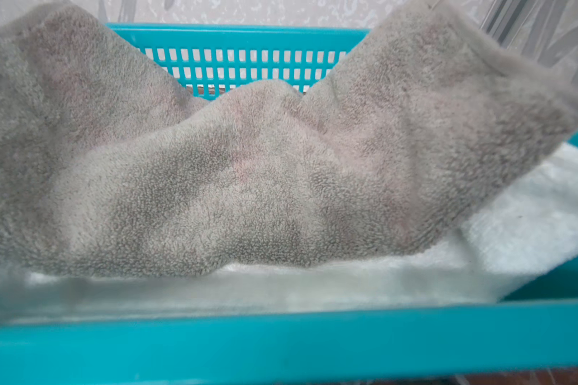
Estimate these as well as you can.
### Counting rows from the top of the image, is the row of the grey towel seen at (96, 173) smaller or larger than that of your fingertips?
smaller

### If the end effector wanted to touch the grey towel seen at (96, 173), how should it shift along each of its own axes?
left by 7.5cm, up by 5.5cm, forward by 4.3cm

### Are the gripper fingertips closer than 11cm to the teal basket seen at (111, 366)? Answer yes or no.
yes

